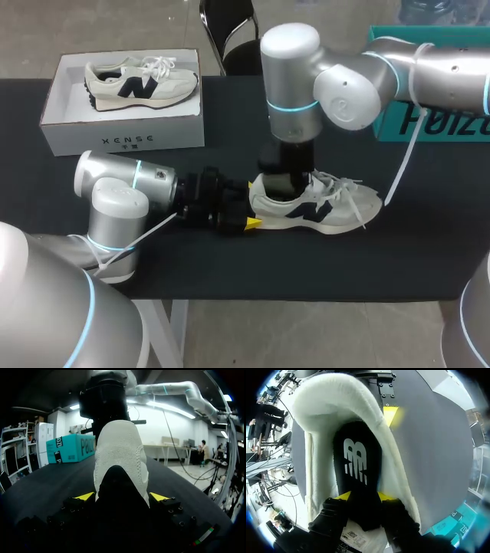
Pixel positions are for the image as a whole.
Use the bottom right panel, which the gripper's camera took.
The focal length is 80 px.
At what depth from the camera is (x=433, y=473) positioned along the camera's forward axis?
123 mm

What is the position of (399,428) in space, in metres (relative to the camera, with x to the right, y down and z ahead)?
(0.059, -0.059, 0.120)

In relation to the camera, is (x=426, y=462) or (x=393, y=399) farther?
(x=426, y=462)

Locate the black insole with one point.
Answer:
(358, 465)

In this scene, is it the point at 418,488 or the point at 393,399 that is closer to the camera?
the point at 393,399

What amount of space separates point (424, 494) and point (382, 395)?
19.8 centimetres

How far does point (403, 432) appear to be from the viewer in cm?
12.1

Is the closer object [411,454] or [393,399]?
[393,399]

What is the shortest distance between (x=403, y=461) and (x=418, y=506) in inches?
4.76

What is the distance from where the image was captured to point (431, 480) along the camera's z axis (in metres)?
0.125

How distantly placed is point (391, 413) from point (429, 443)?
99 mm

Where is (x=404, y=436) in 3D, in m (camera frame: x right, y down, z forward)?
(0.067, -0.044, 0.122)

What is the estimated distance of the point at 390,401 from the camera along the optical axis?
7.9cm

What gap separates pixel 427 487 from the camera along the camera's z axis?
12.8 cm

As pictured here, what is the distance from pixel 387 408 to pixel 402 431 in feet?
0.180

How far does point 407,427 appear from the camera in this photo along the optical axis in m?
0.118

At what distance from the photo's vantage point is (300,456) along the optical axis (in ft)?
0.486

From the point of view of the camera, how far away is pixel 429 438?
4.54 inches
